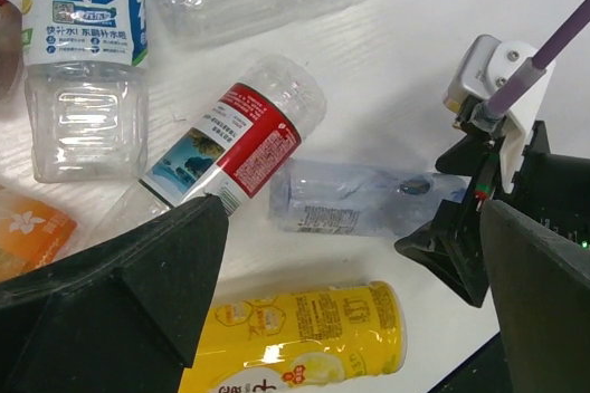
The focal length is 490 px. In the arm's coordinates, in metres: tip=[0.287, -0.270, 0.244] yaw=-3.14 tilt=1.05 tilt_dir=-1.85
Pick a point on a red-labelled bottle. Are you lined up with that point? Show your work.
Red-labelled bottle: at (232, 143)
Spot straight below the gripper: (242, 201)
Offset right in the picture ≈ -0.008 m
Offset up in the picture ≈ 0.037 m
Picture right, in the arm's axes = (cos(yaw), sin(yaw)) = (cos(-3.14), sin(-3.14)) = (-1.000, -0.002)
Picture up, in the arm's axes = (-sin(yaw), cos(yaw)) = (0.002, -1.000)
Move = offset right × picture right + offset up × picture up = -0.008 × (-1.000, -0.002) + 0.037 × (0.002, -1.000) = (0.008, -0.037) m
New position = tip + move = (0.287, -0.270) + (0.008, -0.037) = (0.295, -0.307) m
Length of the move = √(0.008² + (-0.037)²) = 0.038 m
Lined up (within 0.02 m)? 0.038 ≥ 0.02, so no
